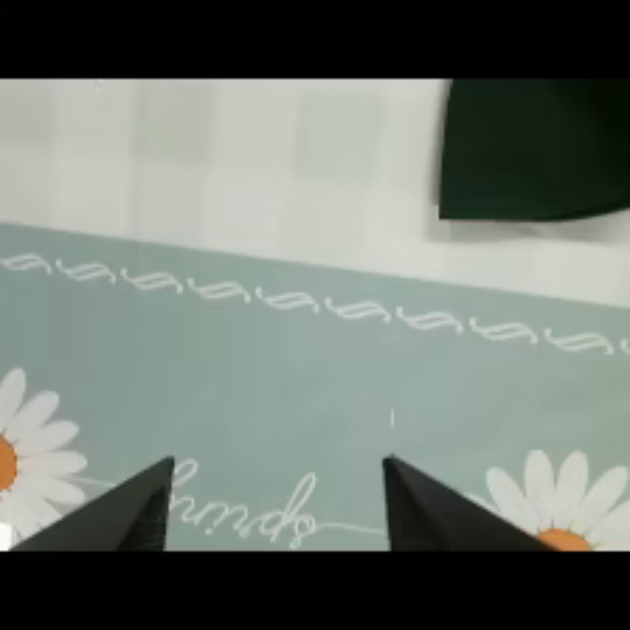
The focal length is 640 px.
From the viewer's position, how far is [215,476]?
0.354 meters

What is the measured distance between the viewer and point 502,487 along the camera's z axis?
1.091ft

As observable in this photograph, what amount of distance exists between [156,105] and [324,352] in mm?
148

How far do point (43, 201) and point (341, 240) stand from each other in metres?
0.155

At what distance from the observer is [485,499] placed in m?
0.335

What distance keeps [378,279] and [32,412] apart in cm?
20.4

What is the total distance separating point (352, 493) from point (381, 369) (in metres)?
0.069

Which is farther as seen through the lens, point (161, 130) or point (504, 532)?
point (161, 130)

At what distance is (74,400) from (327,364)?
0.465 ft

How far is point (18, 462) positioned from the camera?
37.0cm

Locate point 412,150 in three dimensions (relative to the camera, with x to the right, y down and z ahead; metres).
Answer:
(0.065, -0.095, 0.304)

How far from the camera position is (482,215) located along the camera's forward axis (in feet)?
0.998

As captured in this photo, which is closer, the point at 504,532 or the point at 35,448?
the point at 504,532

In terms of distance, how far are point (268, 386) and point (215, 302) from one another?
0.172 ft

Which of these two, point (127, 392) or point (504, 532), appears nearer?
point (504, 532)

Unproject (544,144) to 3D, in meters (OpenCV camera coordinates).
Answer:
(0.123, -0.093, 0.293)

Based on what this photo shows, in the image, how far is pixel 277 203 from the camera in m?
0.319

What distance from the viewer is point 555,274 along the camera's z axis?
30.9cm

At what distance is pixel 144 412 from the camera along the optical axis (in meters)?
0.352

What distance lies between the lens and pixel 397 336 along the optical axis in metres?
0.325

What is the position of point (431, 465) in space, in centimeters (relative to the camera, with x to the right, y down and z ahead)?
(8.2, 6.0, 33.5)
